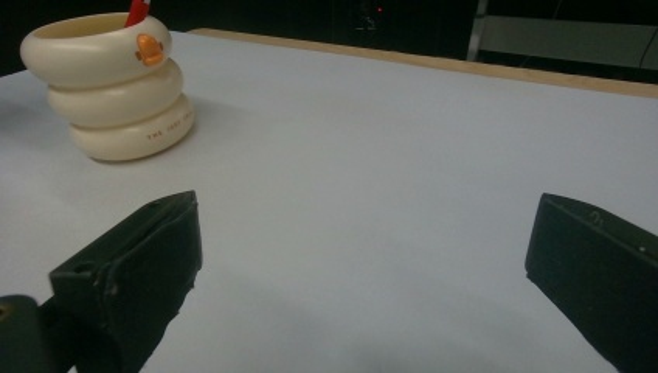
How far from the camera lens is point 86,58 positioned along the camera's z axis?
0.230m

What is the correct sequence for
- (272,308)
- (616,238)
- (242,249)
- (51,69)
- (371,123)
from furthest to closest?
(371,123), (51,69), (242,249), (272,308), (616,238)

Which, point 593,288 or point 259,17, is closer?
point 593,288

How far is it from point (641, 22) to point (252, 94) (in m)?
1.702

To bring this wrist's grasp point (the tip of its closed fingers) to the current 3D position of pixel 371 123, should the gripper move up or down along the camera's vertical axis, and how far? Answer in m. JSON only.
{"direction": "up", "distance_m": 0.065}

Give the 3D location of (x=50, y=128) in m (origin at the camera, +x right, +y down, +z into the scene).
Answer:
(-0.285, -0.059, 0.343)

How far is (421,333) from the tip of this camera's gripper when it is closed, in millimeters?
86

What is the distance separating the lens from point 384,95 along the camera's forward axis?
0.363 metres

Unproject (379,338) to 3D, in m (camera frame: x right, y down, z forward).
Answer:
(0.024, 0.072, 0.159)

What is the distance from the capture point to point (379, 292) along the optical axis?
17.8 cm

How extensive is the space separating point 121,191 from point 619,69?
1841mm

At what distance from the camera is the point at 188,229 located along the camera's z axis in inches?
3.10

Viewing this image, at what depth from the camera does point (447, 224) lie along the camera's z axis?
0.213 metres

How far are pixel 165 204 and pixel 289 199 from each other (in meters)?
0.161

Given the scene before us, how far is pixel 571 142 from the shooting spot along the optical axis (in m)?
0.277

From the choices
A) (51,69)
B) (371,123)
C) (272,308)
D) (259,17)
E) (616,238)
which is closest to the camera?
(616,238)

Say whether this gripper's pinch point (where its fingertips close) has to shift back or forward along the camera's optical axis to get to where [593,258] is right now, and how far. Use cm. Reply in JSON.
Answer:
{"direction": "back", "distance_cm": 4.2}

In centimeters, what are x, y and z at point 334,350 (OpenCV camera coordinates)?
(0.3, 7.6, 15.6)

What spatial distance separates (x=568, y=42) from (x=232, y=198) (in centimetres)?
168.8

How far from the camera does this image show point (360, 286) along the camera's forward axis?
7.13 inches

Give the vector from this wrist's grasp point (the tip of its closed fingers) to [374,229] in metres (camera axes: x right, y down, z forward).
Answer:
(0.020, 0.021, 0.101)

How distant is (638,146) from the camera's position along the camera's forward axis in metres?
0.266

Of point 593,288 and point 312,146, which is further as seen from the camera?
point 312,146

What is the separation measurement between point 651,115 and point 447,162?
0.204 metres

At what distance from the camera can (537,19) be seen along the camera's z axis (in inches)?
55.62

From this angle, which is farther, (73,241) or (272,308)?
(73,241)

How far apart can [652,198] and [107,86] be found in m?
0.384
